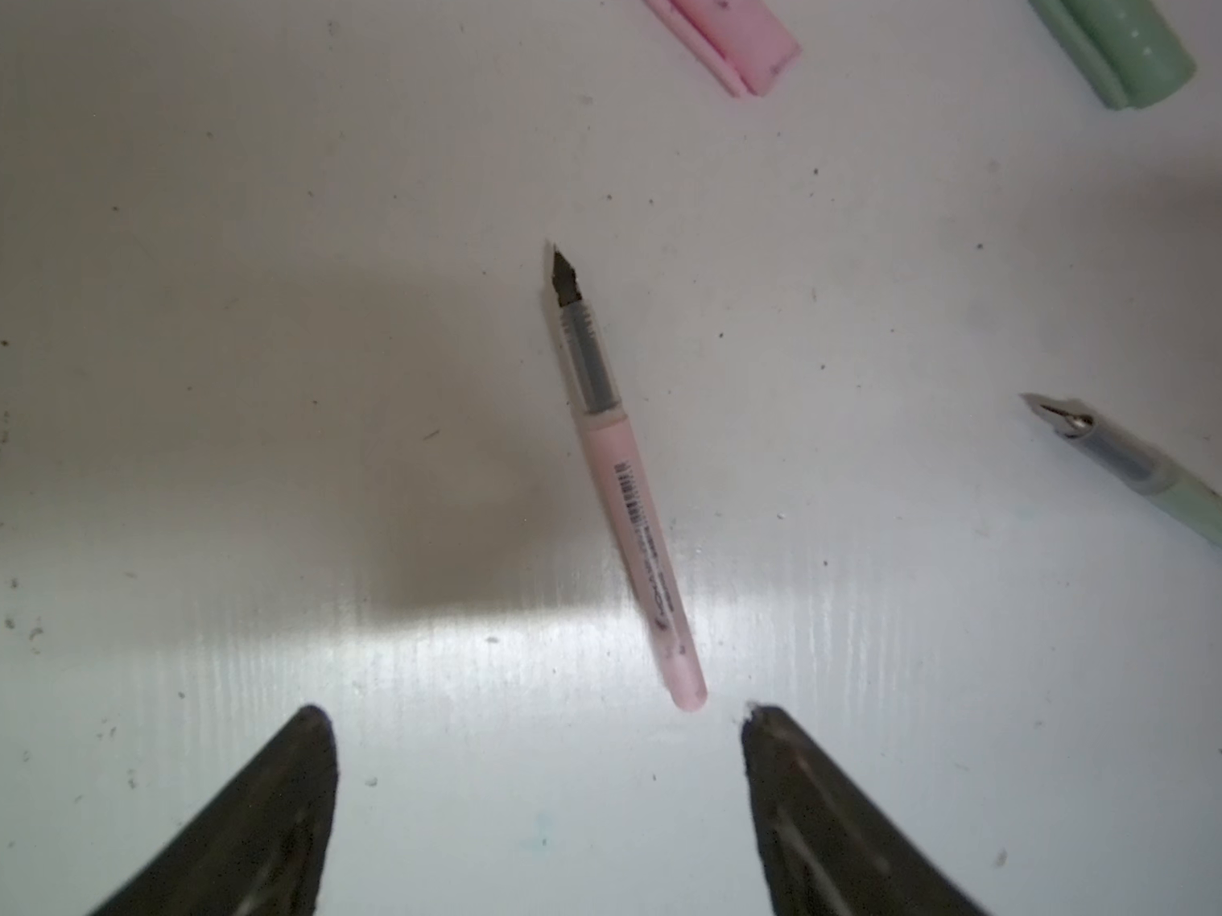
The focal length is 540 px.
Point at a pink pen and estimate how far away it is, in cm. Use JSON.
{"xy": [626, 486], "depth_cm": 14.7}
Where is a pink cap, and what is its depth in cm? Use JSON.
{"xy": [708, 17], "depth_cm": 13.5}
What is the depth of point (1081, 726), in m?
0.175
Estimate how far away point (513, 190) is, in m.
0.140
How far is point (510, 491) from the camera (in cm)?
14.7
